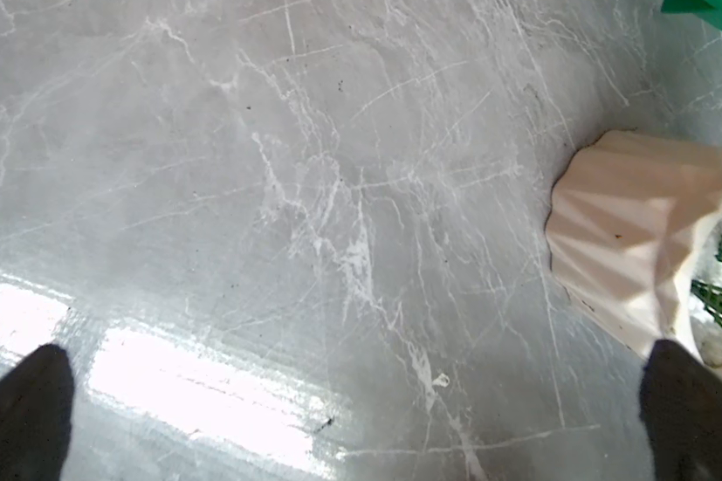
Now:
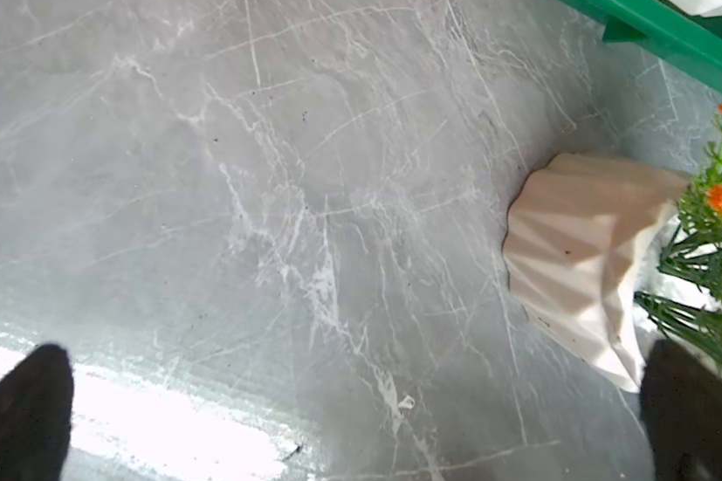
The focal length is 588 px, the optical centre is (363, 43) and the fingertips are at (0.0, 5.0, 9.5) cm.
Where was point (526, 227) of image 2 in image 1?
[572, 207]
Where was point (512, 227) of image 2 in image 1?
[557, 207]
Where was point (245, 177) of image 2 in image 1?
[279, 147]
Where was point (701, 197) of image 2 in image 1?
out of view
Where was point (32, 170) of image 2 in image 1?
[63, 134]
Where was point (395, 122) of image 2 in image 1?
[435, 94]
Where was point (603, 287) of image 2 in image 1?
[656, 275]
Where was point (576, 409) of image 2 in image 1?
[617, 395]
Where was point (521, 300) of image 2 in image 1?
[564, 283]
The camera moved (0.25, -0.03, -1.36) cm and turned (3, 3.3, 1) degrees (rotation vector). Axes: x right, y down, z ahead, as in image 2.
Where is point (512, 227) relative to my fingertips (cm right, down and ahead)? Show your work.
Match in image 1: (557, 207)
Lens distortion: small, but non-square pixels can throw off triangulation
Depth ≈ 28.9 cm
Right of the camera ≈ 7.4 cm
Down from the camera ≈ 8.5 cm
From the fingertips = (right, down, depth) - fingertips = (7.4, 8.5, 28.9) - (0.0, 5.0, 9.5) = (7.4, 3.5, 19.4) cm
If I closed now, would that point be between the fingertips? no
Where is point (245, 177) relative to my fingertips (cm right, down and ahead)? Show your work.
Match in image 1: (279, 147)
Lens distortion: small
Without the rotation = (279, 147) rotated by (-3, -3.3, -1) degrees = (245, 182)
Shift in y = 182 - 177 = 5 px, too small to triangulate
Depth ≈ 25.7 cm
Right of the camera ≈ -5.1 cm
Down from the camera ≈ 5.5 cm
From the fingertips = (right, down, depth) - fingertips = (-5.1, 5.5, 25.7) - (0.0, 5.0, 9.5) = (-5.1, 0.5, 16.2) cm
If I closed now, would that point be between the fingertips? no
